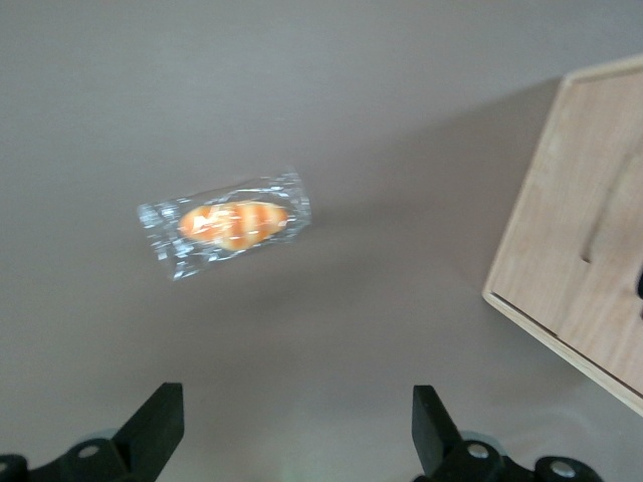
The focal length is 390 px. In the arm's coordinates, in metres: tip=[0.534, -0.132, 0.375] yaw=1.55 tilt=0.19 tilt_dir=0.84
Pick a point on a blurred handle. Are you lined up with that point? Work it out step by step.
Blurred handle: pixel (596, 227)
Where the gripper would land: (272, 214)
Offset right in the picture ≈ 0.342 m
Offset up in the picture ≈ -0.006 m
Picture right, in the arm's axes = (cos(yaw), sin(yaw)) = (cos(1.55), sin(1.55)) = (0.021, 1.000)
Picture up, in the arm's axes = (-sin(yaw), cos(yaw)) = (-1.000, 0.021)
Move = offset right · picture right + offset up · picture up = 0.342 · (0.021, 1.000) + (-0.006) · (-1.000, 0.021) = (0.013, 0.342) m
Target = tip + move = (0.534, -0.132) + (0.013, 0.342) = (0.547, 0.210) m
Length of the move = √(0.013² + 0.342²) = 0.342 m
Lined up (within 0.02 m)? 0.342 ≥ 0.02, so no
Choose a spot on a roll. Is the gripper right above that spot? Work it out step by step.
Roll: pixel (234, 223)
Where the gripper would land: (272, 214)
Offset right in the picture ≈ -0.045 m
Offset up in the picture ≈ -0.007 m
Picture right, in the arm's axes = (cos(yaw), sin(yaw)) = (cos(1.55), sin(1.55)) = (0.021, 1.000)
Picture up, in the arm's axes = (-sin(yaw), cos(yaw)) = (-1.000, 0.021)
Move = offset right · picture right + offset up · picture up = -0.045 · (0.021, 1.000) + (-0.007) · (-1.000, 0.021) = (0.006, -0.045) m
Target = tip + move = (0.534, -0.132) + (0.006, -0.045) = (0.540, -0.177) m
Length of the move = √(0.006² + (-0.045)²) = 0.045 m
Lined up (within 0.02 m)? 0.045 ≥ 0.02, so no
